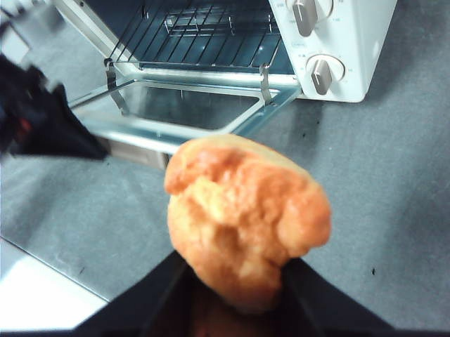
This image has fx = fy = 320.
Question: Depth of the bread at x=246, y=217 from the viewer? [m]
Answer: 0.086 metres

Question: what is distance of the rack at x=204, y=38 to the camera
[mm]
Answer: 495 millimetres

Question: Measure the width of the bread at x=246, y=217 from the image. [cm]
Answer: 4.6 centimetres

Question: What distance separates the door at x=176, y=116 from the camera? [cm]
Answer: 47.6 centimetres

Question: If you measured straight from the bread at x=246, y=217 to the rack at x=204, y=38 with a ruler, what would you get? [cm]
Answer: 46.5 centimetres

